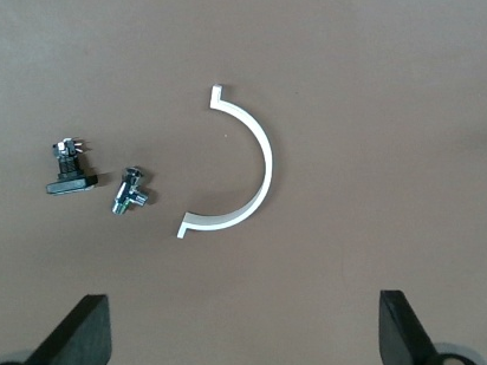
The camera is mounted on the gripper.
Camera view: the curved white plastic strip left or right of the gripper?
Left.
Please estimate how far the curved white plastic strip lies ahead of the gripper tips along its pointing axis.
About 39.4 centimeters along the axis.
